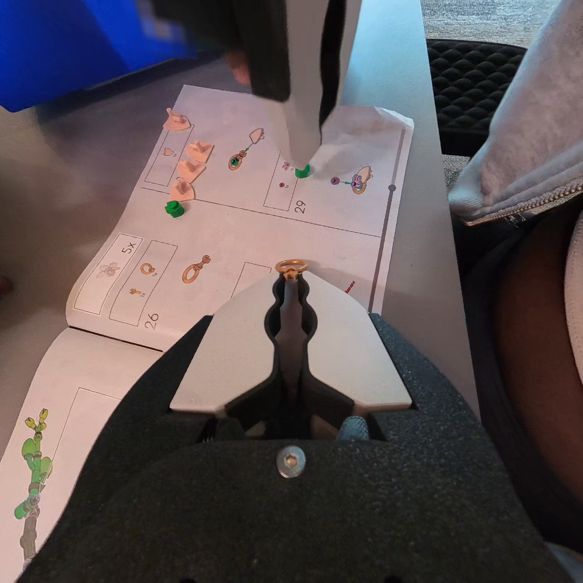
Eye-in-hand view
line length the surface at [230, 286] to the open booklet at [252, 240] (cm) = 3
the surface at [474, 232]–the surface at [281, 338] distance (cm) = 24
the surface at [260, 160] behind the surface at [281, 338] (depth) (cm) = 3
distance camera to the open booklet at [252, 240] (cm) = 16
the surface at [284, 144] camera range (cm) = 12
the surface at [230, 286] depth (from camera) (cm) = 15
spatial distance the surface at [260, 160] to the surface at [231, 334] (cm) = 13
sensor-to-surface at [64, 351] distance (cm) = 14
